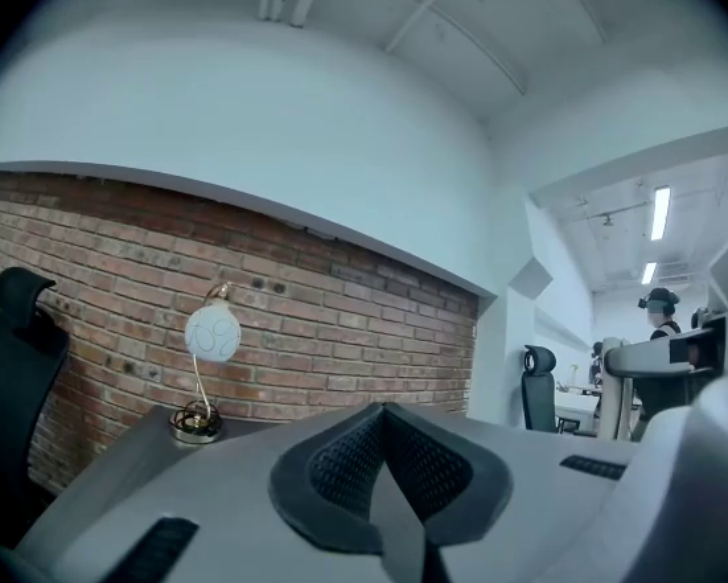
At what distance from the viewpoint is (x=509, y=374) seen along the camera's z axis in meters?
0.851

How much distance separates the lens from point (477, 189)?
1.061m

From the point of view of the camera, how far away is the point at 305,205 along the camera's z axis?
58.2cm

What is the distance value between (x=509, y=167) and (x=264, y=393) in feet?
6.414

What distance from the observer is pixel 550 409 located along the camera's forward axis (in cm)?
75.6

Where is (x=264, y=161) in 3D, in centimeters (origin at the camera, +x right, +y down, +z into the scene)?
(-31.2, -40.5, 54.2)

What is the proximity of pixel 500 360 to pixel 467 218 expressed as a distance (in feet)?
2.545

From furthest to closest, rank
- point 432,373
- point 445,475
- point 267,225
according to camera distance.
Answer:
point 432,373
point 267,225
point 445,475

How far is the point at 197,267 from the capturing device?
1.772 feet

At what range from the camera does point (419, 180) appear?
82.3 centimetres

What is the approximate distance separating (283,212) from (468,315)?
1037mm

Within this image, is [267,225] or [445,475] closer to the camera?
[445,475]

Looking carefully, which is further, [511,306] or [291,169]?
[511,306]

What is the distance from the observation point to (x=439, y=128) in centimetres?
99.9

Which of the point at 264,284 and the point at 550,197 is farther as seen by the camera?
the point at 550,197

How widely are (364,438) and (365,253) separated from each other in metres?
0.759

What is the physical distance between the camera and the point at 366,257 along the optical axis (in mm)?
807

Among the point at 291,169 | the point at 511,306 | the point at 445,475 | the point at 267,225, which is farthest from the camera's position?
the point at 511,306

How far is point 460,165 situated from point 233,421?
62.89 inches

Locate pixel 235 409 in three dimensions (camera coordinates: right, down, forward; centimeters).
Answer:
(-41.4, 36.2, 51.9)

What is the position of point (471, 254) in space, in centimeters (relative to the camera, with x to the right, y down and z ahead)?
(53.2, -19.3, 91.4)

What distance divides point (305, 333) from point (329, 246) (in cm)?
32.9

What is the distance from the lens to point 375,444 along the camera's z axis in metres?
0.088
